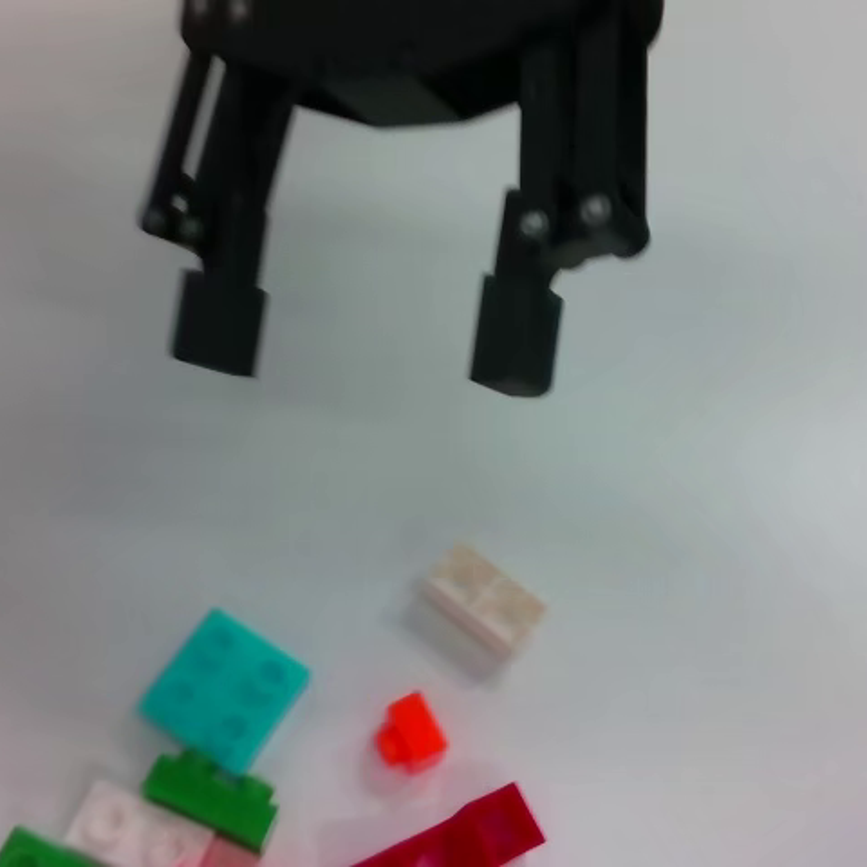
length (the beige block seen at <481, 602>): 0.03 meters
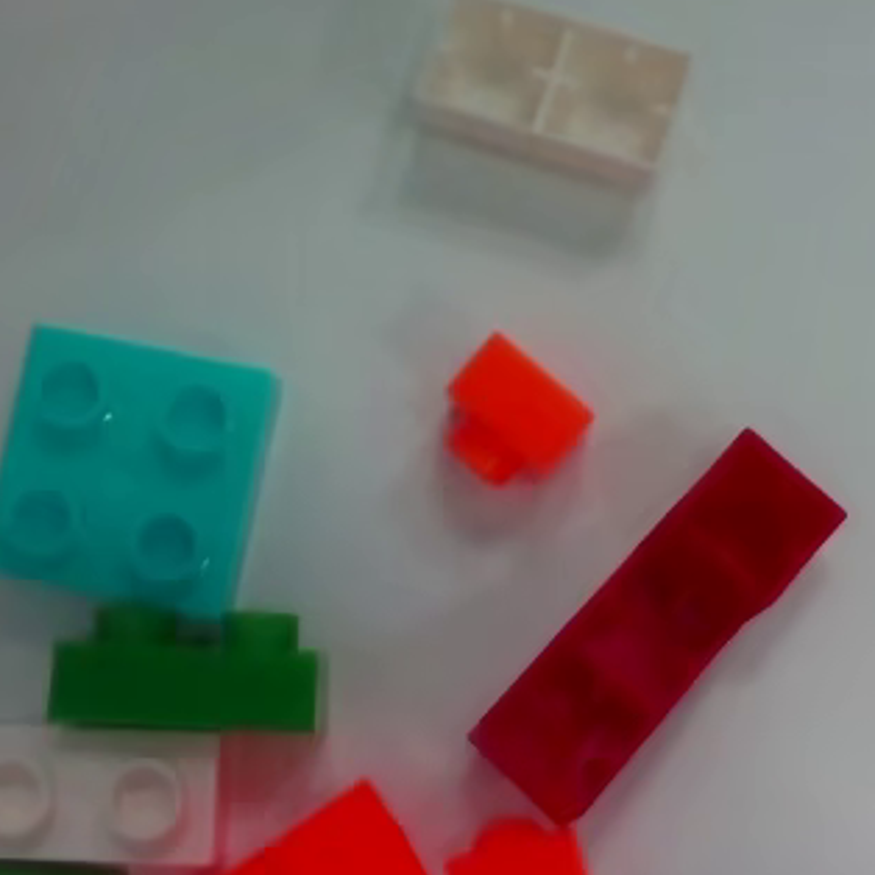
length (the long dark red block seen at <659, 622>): 0.05 meters
